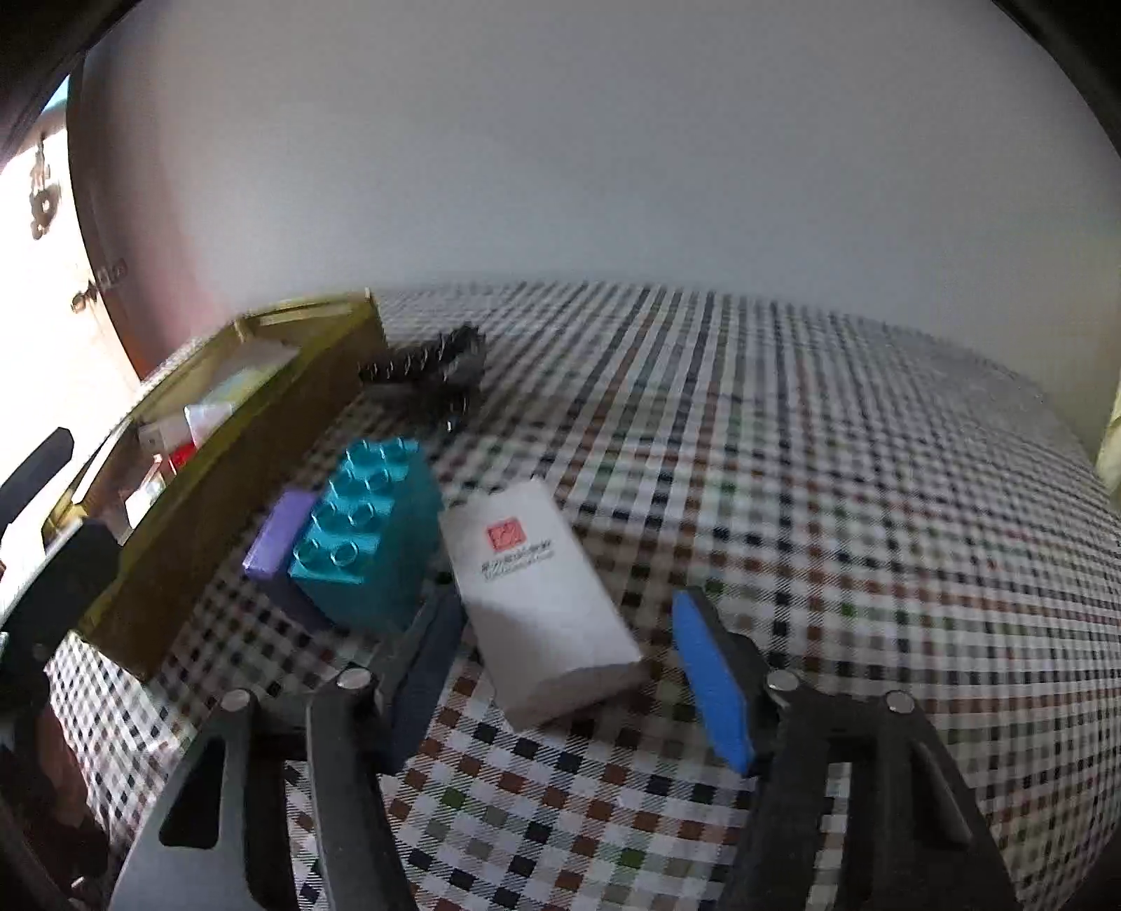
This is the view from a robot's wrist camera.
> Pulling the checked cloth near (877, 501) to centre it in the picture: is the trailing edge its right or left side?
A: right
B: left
A
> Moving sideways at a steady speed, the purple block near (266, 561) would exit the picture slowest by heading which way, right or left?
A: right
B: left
A
